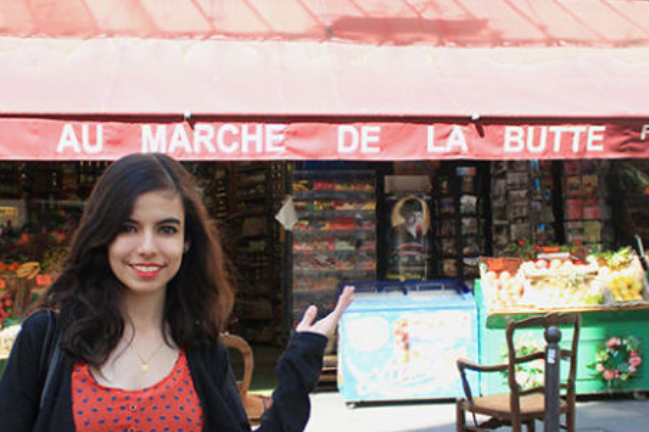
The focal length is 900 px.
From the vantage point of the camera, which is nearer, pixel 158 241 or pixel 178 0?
pixel 158 241

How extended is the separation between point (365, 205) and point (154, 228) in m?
7.47

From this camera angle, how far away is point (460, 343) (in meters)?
8.36

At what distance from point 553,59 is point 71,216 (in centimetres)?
520

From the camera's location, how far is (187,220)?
7.37 ft

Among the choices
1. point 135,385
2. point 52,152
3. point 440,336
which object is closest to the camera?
point 135,385

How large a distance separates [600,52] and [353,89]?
2809 mm

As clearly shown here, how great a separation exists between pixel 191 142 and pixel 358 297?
2.42 metres

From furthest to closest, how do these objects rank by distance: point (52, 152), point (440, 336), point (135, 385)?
point (440, 336) > point (52, 152) > point (135, 385)

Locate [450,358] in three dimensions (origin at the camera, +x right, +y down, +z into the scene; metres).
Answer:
(1.16, 1.31, 8.38)

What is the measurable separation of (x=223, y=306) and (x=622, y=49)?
7870 millimetres

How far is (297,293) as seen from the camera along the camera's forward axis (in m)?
9.33

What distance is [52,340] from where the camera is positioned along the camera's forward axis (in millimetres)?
2033

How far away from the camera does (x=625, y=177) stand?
32.6ft

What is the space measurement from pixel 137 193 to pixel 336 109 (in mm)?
5508

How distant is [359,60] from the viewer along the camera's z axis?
8360 mm

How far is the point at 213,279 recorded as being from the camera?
223 centimetres

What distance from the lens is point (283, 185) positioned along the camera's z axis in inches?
402

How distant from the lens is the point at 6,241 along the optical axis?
877cm

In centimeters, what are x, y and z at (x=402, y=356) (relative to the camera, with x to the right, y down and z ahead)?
(72, 129, 834)

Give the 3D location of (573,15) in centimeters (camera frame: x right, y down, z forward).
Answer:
(262, -212, 952)

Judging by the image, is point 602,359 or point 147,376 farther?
point 602,359
